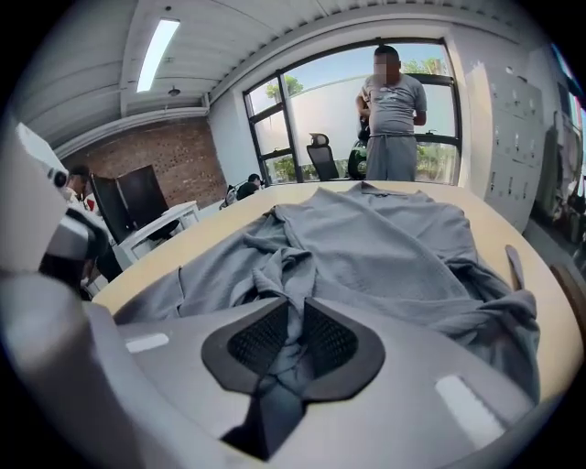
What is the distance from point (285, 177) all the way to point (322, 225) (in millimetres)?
2731

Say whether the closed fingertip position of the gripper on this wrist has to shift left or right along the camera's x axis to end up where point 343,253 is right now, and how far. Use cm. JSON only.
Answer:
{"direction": "right", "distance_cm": 5.8}

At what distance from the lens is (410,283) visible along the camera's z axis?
0.112 meters

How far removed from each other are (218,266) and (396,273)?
22.7 cm

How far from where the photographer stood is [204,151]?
8.465ft

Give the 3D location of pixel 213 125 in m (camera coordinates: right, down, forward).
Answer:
(-1.954, -2.457, 2.445)

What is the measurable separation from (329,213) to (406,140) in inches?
47.21

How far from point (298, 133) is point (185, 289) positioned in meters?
2.614

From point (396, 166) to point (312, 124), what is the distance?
64.67 inches

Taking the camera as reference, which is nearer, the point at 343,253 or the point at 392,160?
the point at 343,253

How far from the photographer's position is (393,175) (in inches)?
38.48

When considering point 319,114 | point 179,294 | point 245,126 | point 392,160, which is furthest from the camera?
point 245,126

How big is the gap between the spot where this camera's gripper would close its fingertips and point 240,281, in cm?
7.5

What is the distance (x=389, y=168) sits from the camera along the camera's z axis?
96.3cm

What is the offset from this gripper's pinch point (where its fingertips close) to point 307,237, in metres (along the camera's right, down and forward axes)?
(0.020, -0.045, 0.079)

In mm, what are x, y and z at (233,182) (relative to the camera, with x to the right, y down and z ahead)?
(-1591, -1199, 3099)

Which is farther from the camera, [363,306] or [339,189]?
[339,189]

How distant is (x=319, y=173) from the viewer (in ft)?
4.666

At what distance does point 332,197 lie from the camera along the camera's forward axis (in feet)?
1.103

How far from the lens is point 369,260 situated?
13.7 cm

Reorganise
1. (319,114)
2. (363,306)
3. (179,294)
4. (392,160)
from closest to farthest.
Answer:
1. (363,306)
2. (179,294)
3. (392,160)
4. (319,114)

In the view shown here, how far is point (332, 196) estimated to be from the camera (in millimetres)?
337

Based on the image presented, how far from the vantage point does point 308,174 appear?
241.9 cm

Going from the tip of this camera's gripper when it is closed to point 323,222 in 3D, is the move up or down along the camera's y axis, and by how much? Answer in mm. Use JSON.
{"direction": "up", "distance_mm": 67}

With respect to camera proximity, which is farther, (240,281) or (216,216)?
(216,216)

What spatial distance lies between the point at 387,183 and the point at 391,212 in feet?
1.123

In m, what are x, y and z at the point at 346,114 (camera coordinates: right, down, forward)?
(0.713, -1.721, 1.594)
